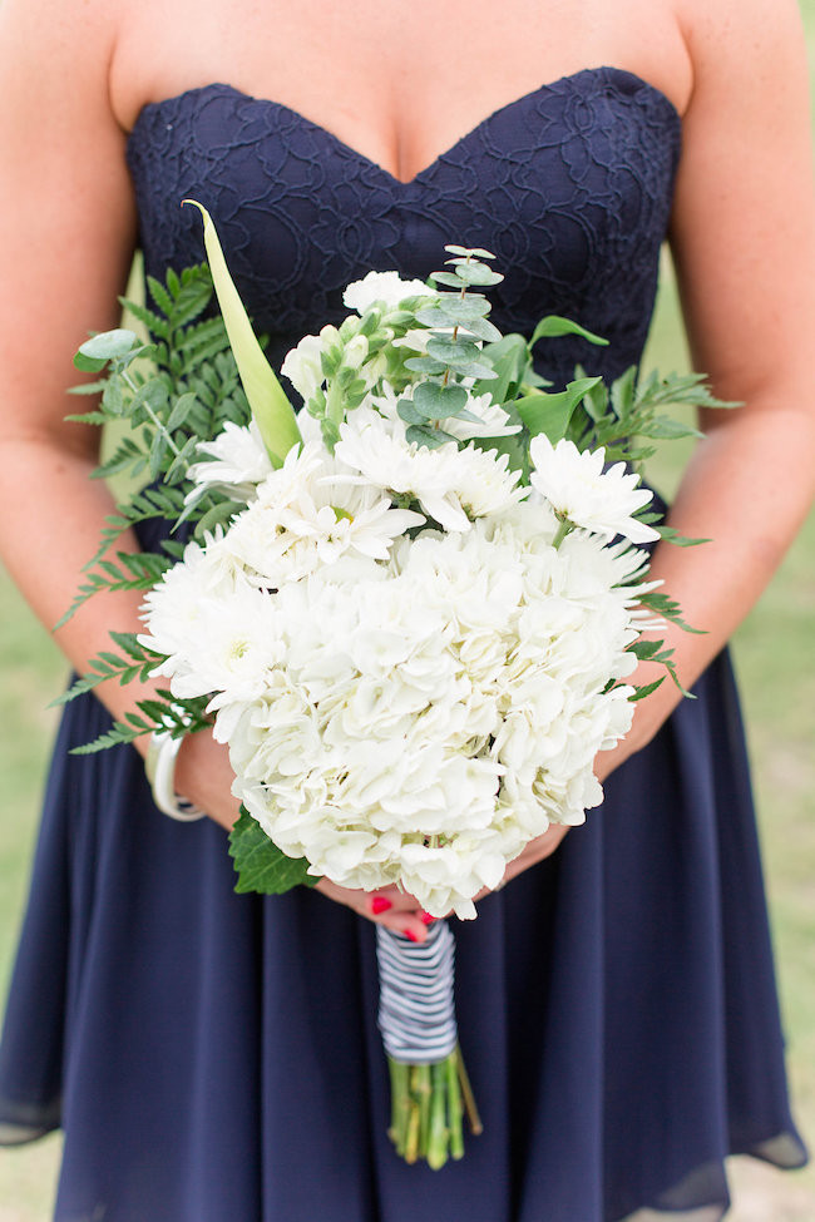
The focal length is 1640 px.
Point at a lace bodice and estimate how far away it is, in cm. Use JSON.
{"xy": [478, 192], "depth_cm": 91.7}
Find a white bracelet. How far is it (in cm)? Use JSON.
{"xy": [167, 776], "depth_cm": 90.9}
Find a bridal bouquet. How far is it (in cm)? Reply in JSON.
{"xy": [385, 600], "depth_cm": 72.2}
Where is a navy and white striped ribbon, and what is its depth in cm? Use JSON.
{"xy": [416, 994], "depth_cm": 94.0}
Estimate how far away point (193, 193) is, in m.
0.916
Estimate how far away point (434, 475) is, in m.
0.743
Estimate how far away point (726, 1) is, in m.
0.939
